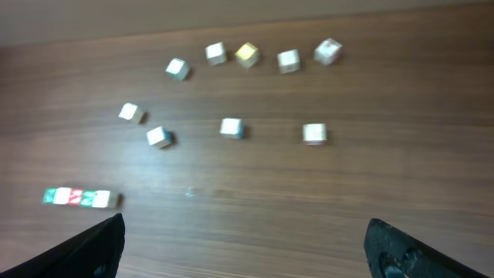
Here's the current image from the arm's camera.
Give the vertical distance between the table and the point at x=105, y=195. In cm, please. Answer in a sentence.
The point at x=105, y=195 is 3.0 centimetres above the table.

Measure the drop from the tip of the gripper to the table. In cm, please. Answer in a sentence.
The tool tip's height over the table is 35.5 centimetres.

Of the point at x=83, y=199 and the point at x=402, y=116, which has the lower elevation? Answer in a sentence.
Of the point at x=83, y=199 and the point at x=402, y=116, the point at x=402, y=116 is lower.

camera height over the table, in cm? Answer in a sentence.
The lens's height over the table is 45.4 centimetres.

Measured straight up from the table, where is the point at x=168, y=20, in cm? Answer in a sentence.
The point at x=168, y=20 is 3.6 centimetres above the table.

